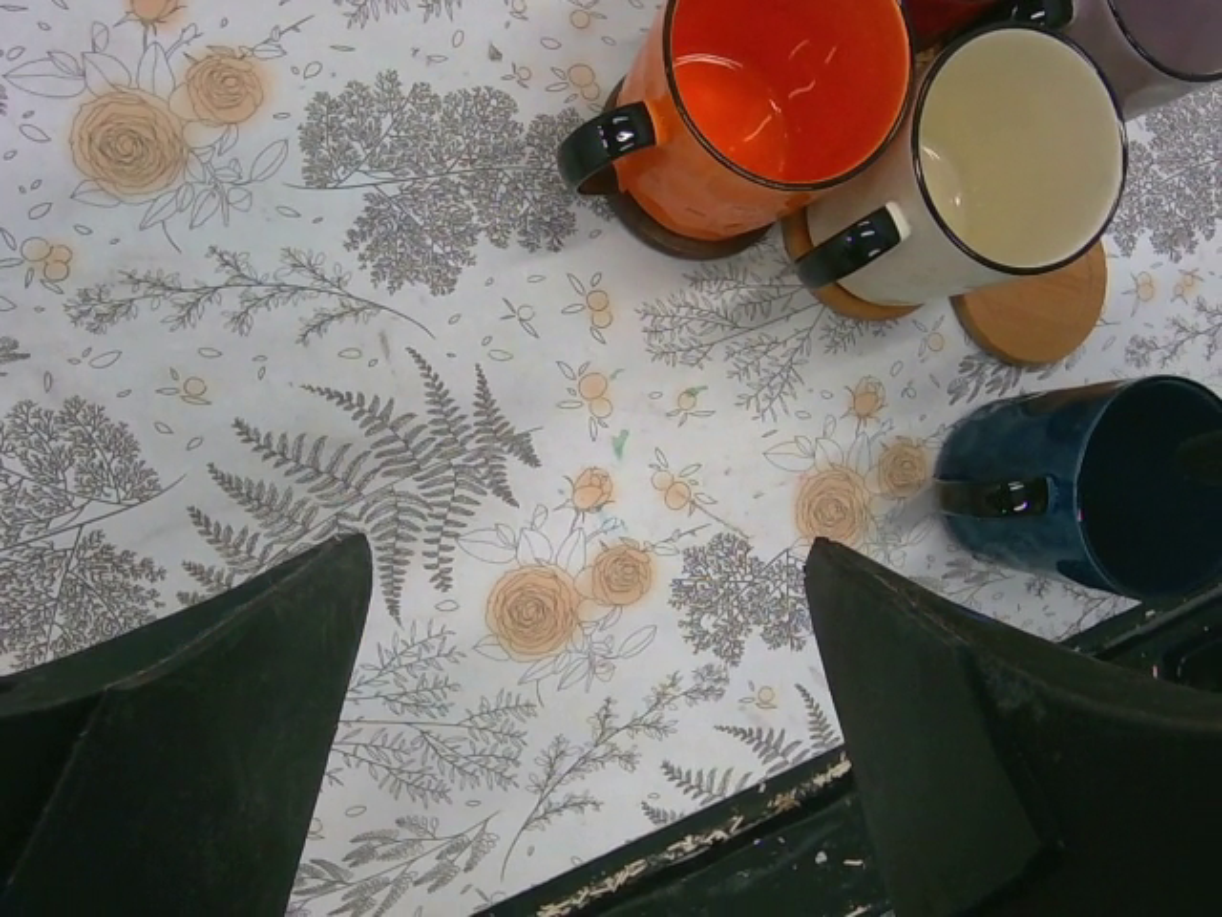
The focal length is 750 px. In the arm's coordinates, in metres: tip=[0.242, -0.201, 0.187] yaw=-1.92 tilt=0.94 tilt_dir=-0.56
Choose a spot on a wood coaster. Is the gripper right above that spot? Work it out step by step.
Wood coaster: at (1033, 319)
Where the gripper would land: (483, 519)
Offset right in the image ≈ 0.267 m
Offset up in the image ≈ 0.097 m
Image right, in the arm's axes = (cos(yaw), sin(yaw)) = (cos(-1.92), sin(-1.92)) = (-0.342, -0.940)
Image up, in the arm's axes = (-sin(yaw), cos(yaw)) = (0.940, -0.342)
Move = offset right · image right + offset up · image up = 0.267 · (-0.342, -0.940) + 0.097 · (0.940, -0.342) = (0.000, -0.284) m
New position = tip + move = (0.242, -0.201) + (0.000, -0.284) = (0.242, -0.485) m
Length of the move = √(0.000² + (-0.284)²) = 0.284 m
Lined up (within 0.02 m)? 0.284 ≥ 0.02, so no
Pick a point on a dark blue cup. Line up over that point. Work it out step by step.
Dark blue cup: at (1072, 482)
Where the gripper would land: (483, 519)
Offset right in the image ≈ 0.210 m
Offset up in the image ≈ 0.017 m
Image right, in the arm's axes = (cos(yaw), sin(yaw)) = (cos(-1.92), sin(-1.92)) = (-0.342, -0.940)
Image up, in the arm's axes = (-sin(yaw), cos(yaw)) = (0.940, -0.342)
Move = offset right · image right + offset up · image up = 0.210 · (-0.342, -0.940) + 0.017 · (0.940, -0.342) = (-0.056, -0.203) m
New position = tip + move = (0.242, -0.201) + (-0.056, -0.203) = (0.186, -0.404) m
Length of the move = √((-0.056)² + (-0.203)²) = 0.211 m
Already lined up (within 0.02 m)? 0.211 ≥ 0.02, so no
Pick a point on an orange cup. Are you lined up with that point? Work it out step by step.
Orange cup: at (745, 109)
Where the gripper would land: (483, 519)
Offset right in the image ≈ 0.105 m
Offset up in the image ≈ 0.174 m
Image right, in the arm's axes = (cos(yaw), sin(yaw)) = (cos(-1.92), sin(-1.92)) = (-0.342, -0.940)
Image up, in the arm's axes = (-sin(yaw), cos(yaw)) = (0.940, -0.342)
Move = offset right · image right + offset up · image up = 0.105 · (-0.342, -0.940) + 0.174 · (0.940, -0.342) = (0.128, -0.158) m
New position = tip + move = (0.242, -0.201) + (0.128, -0.158) = (0.370, -0.359) m
Length of the move = √(0.128² + (-0.158)²) = 0.203 m
Lined up (within 0.02 m)? 0.203 ≥ 0.02, so no
